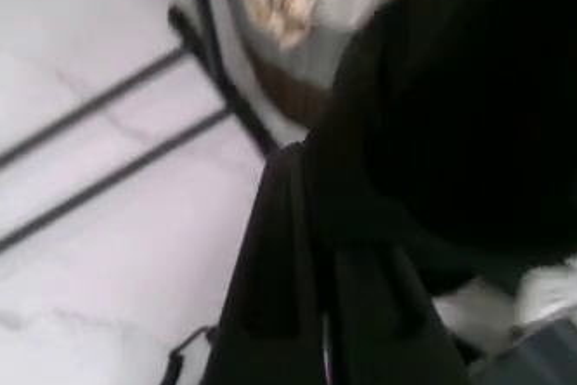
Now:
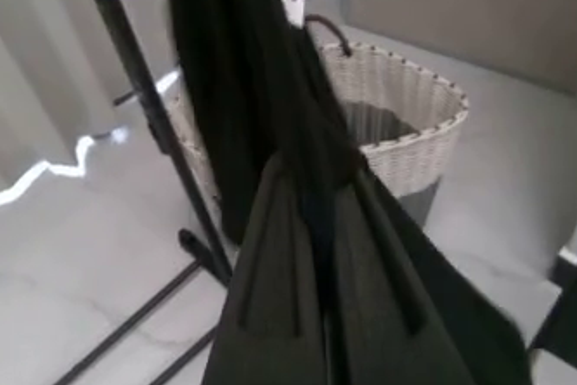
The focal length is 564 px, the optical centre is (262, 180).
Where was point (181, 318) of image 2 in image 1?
[155, 108]
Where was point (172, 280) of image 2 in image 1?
[153, 62]
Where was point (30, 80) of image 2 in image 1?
out of view
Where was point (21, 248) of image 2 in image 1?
out of view
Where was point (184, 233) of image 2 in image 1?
[174, 9]
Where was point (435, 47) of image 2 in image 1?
out of view
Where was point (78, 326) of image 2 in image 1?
[37, 94]
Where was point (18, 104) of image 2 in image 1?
out of view
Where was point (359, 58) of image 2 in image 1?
out of view
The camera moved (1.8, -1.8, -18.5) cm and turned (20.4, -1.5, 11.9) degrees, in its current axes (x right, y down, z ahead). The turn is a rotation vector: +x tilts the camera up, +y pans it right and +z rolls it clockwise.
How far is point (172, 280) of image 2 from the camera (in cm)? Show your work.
Match in image 1: (153, 62)
Lens distortion: small
Corrected for the turn = (153, 62) rotated by (-20.4, 1.5, -11.9) degrees = (168, 287)
Shift in y = 287 - 280 = 7 px, too small to triangulate
Depth ≈ 133.2 cm
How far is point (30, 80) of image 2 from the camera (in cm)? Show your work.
Match in image 1: out of view, so can't triangulate
Depth ≈ 150.1 cm
